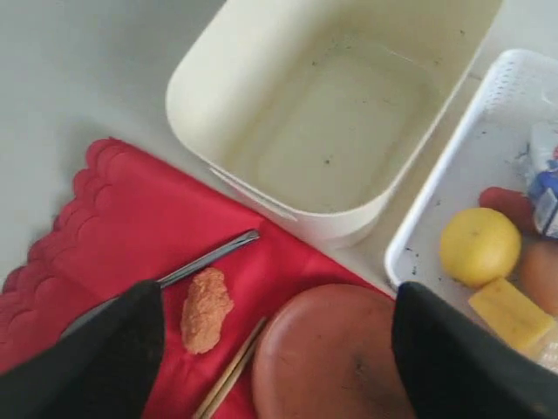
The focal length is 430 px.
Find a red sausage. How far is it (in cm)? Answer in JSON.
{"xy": [510, 202], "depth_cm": 35.4}
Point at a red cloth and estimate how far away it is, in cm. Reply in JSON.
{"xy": [140, 218], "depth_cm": 42.5}
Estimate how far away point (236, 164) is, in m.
0.432
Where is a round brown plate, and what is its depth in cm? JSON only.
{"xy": [324, 364], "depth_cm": 35.4}
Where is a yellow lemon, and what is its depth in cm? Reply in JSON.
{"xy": [481, 240], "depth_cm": 32.1}
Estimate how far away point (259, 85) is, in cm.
42.2
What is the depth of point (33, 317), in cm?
41.5
